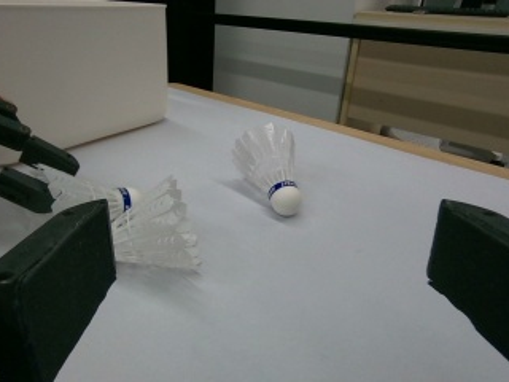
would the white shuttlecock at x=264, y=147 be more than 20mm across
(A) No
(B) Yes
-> B
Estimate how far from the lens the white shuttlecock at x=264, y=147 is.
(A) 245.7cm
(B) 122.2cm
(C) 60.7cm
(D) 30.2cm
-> D
